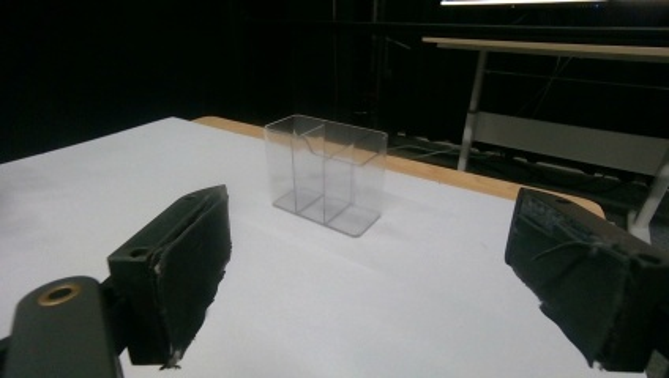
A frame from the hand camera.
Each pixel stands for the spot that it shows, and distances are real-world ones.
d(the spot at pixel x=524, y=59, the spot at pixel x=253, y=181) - 1.68 meters
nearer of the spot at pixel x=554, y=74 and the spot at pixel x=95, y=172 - The spot at pixel x=95, y=172
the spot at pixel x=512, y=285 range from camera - 0.31 meters
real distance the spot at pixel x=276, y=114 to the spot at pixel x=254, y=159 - 1.28 meters
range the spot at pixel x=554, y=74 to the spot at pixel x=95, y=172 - 1.85 meters
